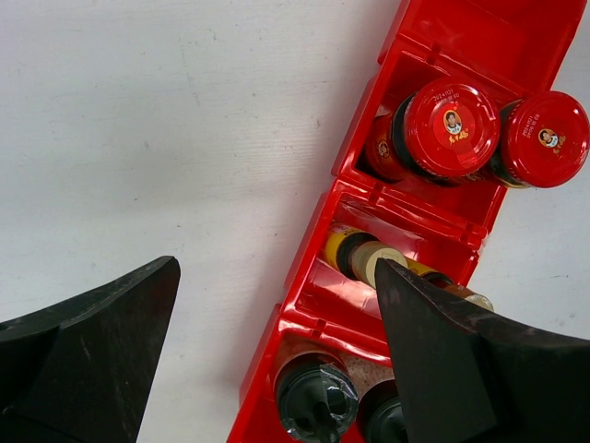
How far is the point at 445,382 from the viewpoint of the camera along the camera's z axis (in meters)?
0.084

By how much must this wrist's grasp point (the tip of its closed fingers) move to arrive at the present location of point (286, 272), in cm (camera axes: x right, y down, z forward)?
(0.3, 3.2, 21.9)

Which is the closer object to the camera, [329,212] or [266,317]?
[329,212]

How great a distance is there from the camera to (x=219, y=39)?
342 millimetres

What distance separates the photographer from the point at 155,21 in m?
0.333

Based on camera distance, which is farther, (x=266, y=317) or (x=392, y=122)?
(x=266, y=317)

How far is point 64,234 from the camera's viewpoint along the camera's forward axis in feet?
1.112

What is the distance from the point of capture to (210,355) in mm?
367

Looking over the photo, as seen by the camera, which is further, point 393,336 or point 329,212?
point 329,212

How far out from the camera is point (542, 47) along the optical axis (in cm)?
35.7

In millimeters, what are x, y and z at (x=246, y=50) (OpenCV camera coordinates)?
(-40, -168, 346)

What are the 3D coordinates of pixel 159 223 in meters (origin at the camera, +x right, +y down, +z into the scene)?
(-0.125, -0.001, 0.349)

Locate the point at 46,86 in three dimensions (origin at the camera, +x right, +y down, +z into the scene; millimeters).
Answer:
(-220, -126, 326)

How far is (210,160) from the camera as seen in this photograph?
0.351 m

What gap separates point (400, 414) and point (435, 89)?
237 mm

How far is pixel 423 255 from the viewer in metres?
0.383

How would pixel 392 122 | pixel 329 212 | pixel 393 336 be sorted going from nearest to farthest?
pixel 393 336
pixel 392 122
pixel 329 212

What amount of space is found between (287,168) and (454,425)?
301 millimetres

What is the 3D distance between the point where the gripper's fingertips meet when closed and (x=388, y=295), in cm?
4.6

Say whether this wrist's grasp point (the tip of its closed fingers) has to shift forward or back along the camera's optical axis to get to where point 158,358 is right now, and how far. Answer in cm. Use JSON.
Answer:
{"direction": "back", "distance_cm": 1.9}

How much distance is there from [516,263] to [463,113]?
0.248 metres

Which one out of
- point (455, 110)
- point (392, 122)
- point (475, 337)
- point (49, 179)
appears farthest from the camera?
point (49, 179)

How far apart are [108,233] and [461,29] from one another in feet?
1.343

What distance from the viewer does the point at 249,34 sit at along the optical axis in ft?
1.133

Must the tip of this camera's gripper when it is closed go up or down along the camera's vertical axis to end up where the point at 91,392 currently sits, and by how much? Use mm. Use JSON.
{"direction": "down", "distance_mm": 24}

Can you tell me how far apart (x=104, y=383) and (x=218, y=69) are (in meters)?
0.315

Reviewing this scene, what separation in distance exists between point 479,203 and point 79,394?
373mm
